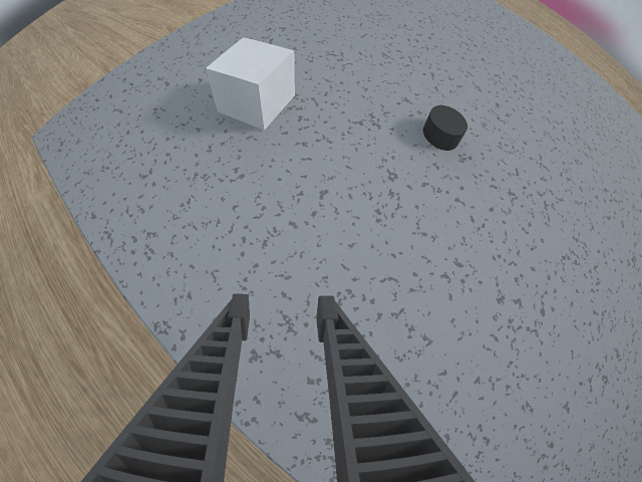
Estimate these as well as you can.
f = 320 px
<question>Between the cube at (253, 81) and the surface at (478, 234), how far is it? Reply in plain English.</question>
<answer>Measured point to point, the surface at (478, 234) and the cube at (253, 81) are 220 mm apart.</answer>
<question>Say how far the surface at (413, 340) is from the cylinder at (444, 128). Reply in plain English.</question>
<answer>The actual distance between the surface at (413, 340) and the cylinder at (444, 128) is close to 182 mm.</answer>
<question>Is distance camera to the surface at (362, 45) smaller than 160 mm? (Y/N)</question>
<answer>N</answer>
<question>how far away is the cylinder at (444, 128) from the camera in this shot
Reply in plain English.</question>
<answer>The scene depth at the cylinder at (444, 128) is 262 mm.</answer>
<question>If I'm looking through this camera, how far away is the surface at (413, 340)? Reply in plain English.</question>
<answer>From where the picture was taken, the surface at (413, 340) is about 213 mm away.</answer>
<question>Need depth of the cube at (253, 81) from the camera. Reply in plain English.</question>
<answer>From the look of it, the cube at (253, 81) is 225 mm from the camera.</answer>
